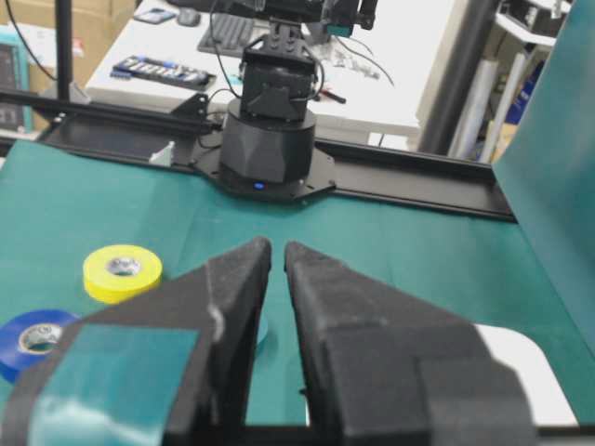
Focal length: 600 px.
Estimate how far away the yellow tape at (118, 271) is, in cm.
60.8
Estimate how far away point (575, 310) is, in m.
0.68
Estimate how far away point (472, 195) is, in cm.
91.9
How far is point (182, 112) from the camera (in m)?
0.98
